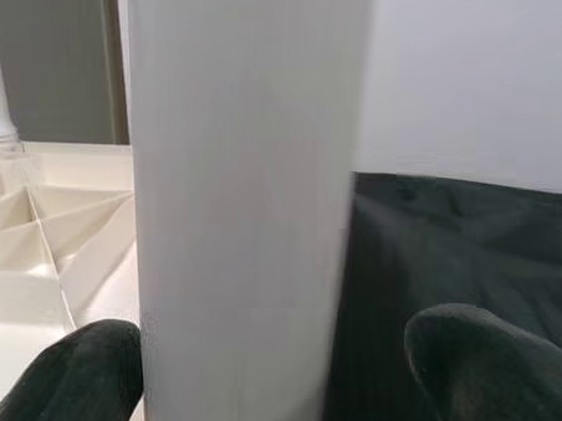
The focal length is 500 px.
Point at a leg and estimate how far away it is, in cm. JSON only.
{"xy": [238, 276], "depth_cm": 6.7}
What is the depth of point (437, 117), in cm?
51.5
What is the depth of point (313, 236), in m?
0.07
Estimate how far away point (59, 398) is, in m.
0.07
